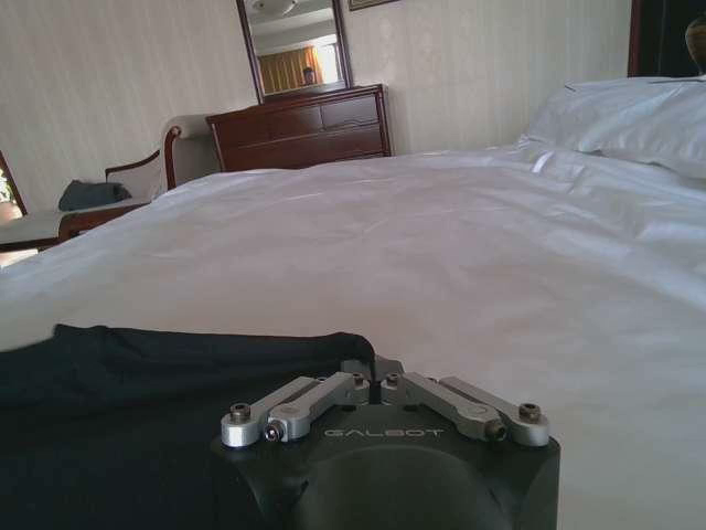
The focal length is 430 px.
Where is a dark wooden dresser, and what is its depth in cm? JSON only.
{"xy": [305, 131], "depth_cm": 265.3}
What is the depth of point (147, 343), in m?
0.272
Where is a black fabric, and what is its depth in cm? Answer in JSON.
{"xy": [79, 195], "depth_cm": 315.0}
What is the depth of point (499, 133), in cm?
291.3
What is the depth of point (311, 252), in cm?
48.0
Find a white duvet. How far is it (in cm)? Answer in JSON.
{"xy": [535, 273], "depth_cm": 34.8}
